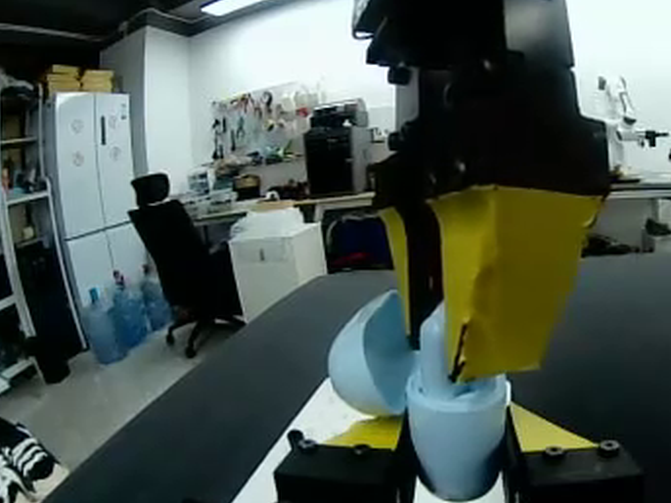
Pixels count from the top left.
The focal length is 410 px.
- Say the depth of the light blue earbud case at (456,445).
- ~0.09m
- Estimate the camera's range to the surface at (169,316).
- ~3.04m
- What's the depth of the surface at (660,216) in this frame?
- ~2.38m
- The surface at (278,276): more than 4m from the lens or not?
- no
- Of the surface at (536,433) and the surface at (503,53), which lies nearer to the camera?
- the surface at (503,53)
